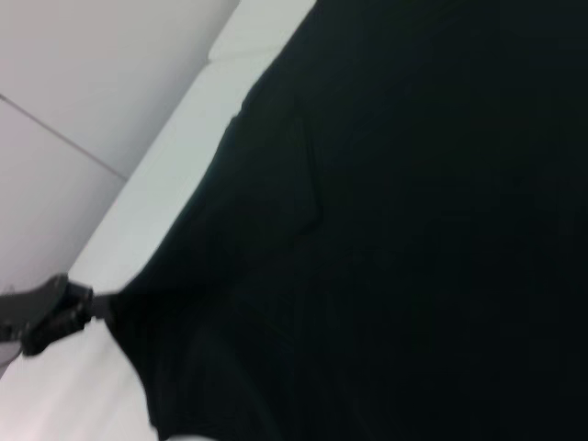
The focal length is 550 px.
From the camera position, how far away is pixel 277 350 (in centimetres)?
40.2

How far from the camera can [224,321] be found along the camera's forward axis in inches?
18.21

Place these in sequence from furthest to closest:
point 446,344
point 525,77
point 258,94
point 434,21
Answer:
point 258,94 > point 434,21 > point 525,77 > point 446,344

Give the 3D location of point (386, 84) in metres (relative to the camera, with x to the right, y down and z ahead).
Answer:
(0.075, -0.119, 0.482)

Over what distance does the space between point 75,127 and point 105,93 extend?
0.215 feet

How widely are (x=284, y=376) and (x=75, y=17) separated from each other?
624 mm

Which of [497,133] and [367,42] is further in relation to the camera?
[367,42]

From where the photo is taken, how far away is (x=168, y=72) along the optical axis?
86.9 cm

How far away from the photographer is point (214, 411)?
1.370 feet

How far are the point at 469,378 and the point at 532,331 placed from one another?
0.134 ft

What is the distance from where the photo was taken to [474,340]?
0.991 feet

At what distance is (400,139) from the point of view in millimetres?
431

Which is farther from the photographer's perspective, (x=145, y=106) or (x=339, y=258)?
(x=145, y=106)

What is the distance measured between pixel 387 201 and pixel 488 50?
0.449 feet

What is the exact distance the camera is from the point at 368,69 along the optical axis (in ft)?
1.683

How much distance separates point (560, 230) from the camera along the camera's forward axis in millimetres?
302

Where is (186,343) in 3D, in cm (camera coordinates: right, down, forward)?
(-9.8, 10.5, 48.4)

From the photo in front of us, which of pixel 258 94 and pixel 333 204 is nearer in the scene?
pixel 333 204

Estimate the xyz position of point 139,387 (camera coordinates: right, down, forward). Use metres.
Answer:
(-0.143, 0.147, 0.501)

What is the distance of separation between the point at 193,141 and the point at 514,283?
1.635 ft

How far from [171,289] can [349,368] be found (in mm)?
244

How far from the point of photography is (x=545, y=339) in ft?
0.910

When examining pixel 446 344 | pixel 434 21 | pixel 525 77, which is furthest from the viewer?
pixel 434 21
